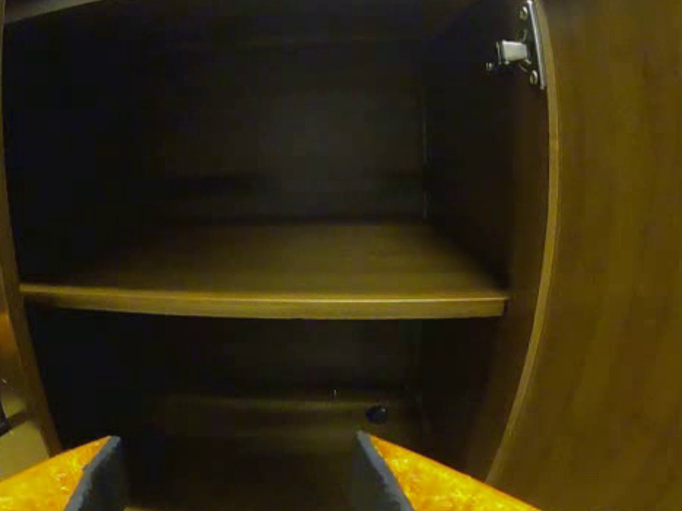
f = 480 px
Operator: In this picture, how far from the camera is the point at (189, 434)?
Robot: roughly 52.3 cm
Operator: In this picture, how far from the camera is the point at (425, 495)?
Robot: roughly 10.8 cm
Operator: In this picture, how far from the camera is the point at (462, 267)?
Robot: roughly 32.8 cm
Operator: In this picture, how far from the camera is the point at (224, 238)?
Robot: roughly 43.3 cm
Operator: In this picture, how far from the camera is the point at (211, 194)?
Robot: roughly 56.2 cm
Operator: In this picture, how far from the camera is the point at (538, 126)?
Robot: roughly 21.5 cm
